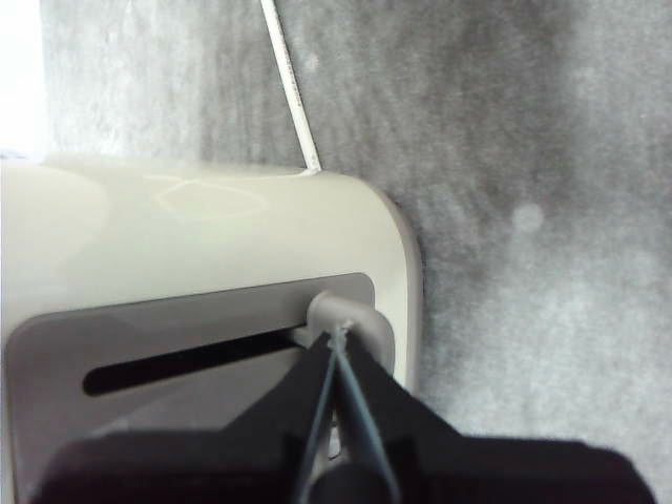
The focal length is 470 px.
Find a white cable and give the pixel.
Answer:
(289,84)

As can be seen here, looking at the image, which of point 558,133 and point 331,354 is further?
point 558,133

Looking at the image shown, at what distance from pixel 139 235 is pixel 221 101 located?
9.21 inches

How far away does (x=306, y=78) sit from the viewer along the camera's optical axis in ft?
0.87

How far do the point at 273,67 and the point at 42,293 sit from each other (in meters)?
0.22

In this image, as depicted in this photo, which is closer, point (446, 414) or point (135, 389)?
point (135, 389)

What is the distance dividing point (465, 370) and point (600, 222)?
0.09 meters

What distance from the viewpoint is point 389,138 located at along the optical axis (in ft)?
0.75

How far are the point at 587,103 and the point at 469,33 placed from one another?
0.06 meters

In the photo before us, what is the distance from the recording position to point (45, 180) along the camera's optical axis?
133 millimetres

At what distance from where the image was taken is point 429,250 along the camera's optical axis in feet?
0.72

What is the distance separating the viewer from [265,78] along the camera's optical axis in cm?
30.0

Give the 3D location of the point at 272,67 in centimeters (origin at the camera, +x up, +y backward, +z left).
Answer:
(11.3, -29.3, 4.4)

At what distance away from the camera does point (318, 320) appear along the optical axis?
158mm

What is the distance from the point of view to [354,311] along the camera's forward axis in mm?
156

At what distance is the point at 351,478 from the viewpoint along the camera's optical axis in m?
0.08

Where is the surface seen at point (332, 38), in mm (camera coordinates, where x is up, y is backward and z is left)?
(112, -250, 6)

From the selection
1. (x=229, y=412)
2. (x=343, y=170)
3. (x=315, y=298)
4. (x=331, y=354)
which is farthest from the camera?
(x=343, y=170)

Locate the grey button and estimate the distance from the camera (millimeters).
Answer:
[342, 315], 155 millimeters
